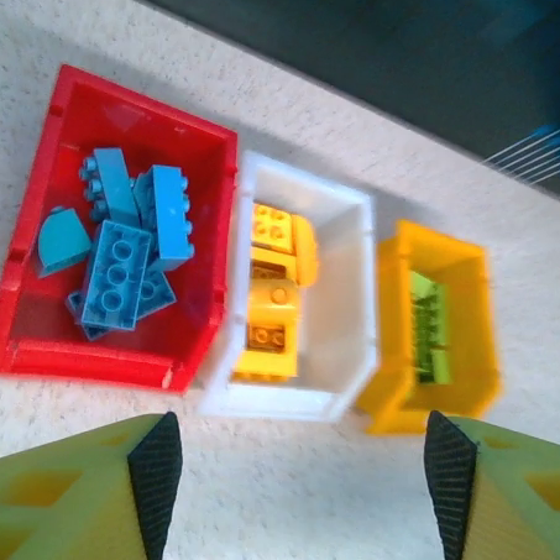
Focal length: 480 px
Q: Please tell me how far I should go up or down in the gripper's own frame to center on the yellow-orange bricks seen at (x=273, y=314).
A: Move 12.1 centimetres down.
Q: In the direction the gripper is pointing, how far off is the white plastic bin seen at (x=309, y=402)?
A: Looks like 20.4 centimetres.
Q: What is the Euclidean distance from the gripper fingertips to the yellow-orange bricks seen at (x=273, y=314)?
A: 26.0 centimetres in a straight line.
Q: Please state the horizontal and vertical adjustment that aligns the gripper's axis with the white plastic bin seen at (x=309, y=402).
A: You'd move 0.5 centimetres to the right and 18.2 centimetres down.
